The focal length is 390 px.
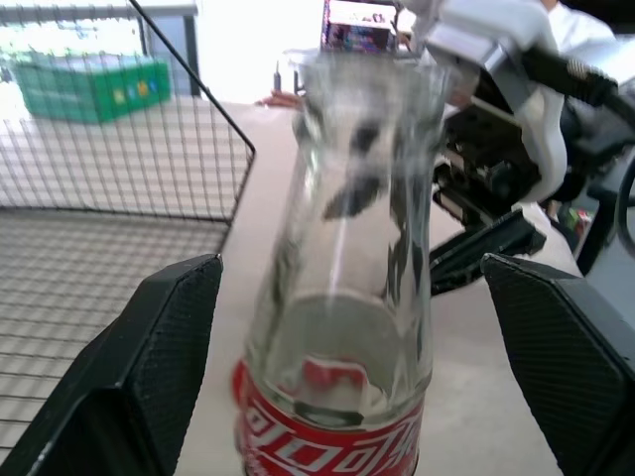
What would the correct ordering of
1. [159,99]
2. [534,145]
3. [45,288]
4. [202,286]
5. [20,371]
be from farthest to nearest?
[159,99] > [45,288] > [20,371] > [534,145] > [202,286]

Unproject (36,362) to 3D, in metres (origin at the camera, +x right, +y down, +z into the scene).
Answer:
(-0.154, 0.069, 0.213)

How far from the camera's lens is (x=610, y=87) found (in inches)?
4.89

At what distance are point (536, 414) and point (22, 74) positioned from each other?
26.74 inches

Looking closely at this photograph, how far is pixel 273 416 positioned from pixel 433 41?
0.447 feet

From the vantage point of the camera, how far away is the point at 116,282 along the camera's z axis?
0.275 metres

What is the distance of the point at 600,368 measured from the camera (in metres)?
0.062

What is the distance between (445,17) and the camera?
0.140 meters

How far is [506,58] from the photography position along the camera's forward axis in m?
0.133

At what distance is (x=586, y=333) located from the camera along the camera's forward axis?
65 millimetres

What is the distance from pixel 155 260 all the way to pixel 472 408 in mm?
237

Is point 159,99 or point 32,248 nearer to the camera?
point 32,248

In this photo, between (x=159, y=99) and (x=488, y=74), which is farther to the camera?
(x=159, y=99)

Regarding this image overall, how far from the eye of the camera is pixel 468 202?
20.2 centimetres

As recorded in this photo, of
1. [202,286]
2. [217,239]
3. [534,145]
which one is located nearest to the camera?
[202,286]

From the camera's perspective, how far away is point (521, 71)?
0.139 meters

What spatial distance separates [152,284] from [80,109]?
0.575m

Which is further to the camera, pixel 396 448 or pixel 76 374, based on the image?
pixel 396 448

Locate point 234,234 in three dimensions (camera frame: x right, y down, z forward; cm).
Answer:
(-6.8, -0.2, 32.9)

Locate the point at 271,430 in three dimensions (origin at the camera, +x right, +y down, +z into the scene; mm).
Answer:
(-11, 49, 98)

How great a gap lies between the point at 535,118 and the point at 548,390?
0.402ft

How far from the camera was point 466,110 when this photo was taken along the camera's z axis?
177mm

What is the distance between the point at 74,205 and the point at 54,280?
0.110 m
